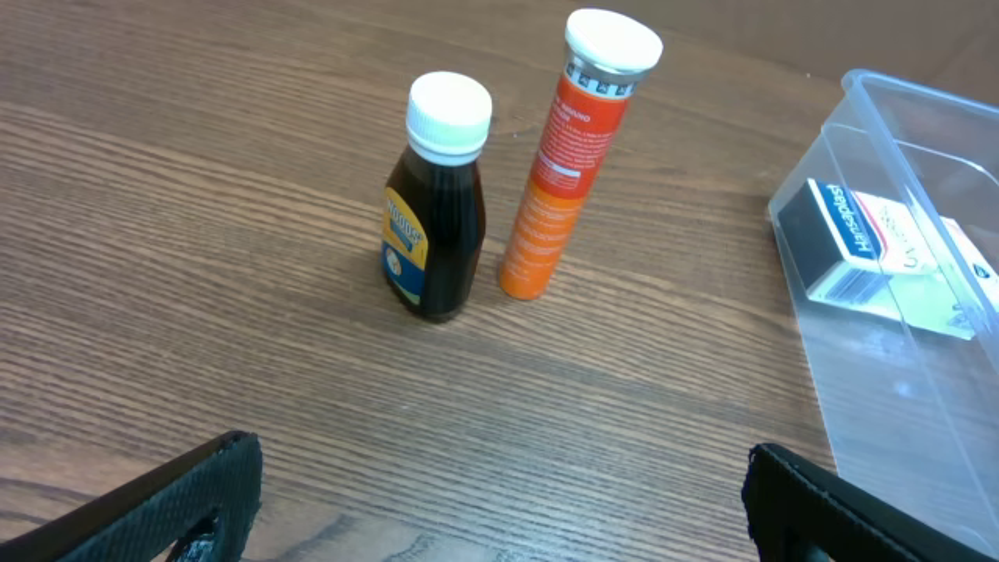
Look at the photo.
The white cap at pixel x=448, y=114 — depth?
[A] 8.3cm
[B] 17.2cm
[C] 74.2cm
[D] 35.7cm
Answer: B
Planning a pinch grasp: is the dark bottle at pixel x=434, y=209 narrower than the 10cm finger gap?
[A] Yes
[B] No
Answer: A
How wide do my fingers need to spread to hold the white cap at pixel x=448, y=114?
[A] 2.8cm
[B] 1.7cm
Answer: A
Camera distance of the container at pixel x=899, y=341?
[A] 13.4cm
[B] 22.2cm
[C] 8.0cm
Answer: B
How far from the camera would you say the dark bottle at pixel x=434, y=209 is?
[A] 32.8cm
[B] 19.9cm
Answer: B
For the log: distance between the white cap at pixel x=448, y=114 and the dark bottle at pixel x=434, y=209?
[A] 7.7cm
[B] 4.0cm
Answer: B
